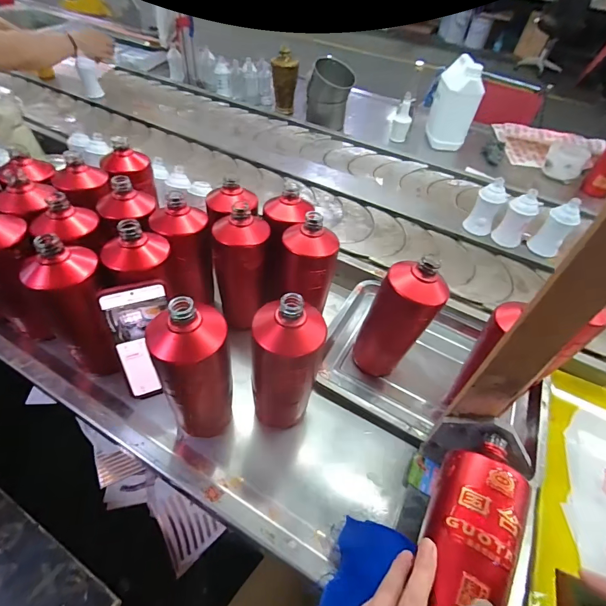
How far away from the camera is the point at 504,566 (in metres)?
0.300

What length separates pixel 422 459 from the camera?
471mm

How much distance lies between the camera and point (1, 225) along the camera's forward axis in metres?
0.458

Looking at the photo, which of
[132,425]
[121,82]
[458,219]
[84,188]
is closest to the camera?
[132,425]

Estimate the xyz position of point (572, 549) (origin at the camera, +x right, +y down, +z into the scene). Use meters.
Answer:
(0.321, 0.294, 0.428)

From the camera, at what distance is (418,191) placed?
952mm

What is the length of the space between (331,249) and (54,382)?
0.432m

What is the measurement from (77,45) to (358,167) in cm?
96.6

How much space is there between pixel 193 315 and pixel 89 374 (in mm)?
281

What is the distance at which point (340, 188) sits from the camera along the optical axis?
923 mm

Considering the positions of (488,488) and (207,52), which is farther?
(207,52)

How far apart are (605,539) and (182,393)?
540 millimetres

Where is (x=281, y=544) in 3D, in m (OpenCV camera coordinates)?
(-0.024, 0.269, 0.399)

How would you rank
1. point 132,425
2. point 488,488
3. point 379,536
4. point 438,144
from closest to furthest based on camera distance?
point 488,488
point 379,536
point 132,425
point 438,144

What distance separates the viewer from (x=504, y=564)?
0.301 metres

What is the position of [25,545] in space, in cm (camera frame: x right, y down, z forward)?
(-37.0, 32.4, 47.9)

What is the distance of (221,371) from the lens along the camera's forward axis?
1.350ft

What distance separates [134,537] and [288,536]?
1.531 ft

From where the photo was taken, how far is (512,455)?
0.400 m

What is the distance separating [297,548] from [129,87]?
1488 millimetres

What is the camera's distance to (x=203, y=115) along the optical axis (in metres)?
1.157

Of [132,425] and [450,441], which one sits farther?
[132,425]

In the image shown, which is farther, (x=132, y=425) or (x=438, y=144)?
(x=438, y=144)
